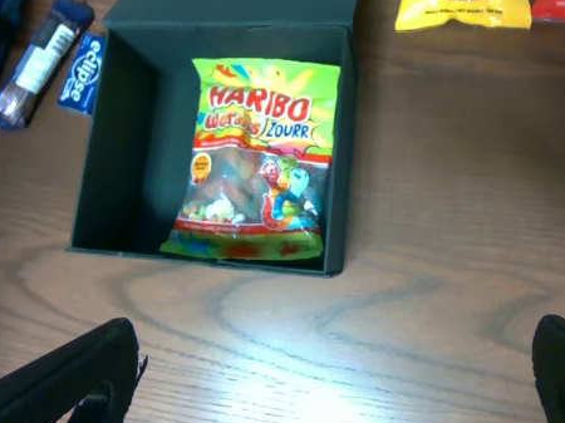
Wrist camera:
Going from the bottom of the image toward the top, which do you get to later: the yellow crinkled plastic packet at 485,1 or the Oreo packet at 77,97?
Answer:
The yellow crinkled plastic packet.
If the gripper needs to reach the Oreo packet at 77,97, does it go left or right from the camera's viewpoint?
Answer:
Left.
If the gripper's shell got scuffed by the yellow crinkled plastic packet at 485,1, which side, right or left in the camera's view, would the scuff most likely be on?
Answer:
Right.
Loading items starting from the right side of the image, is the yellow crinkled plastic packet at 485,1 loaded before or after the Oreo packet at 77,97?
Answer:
Before.
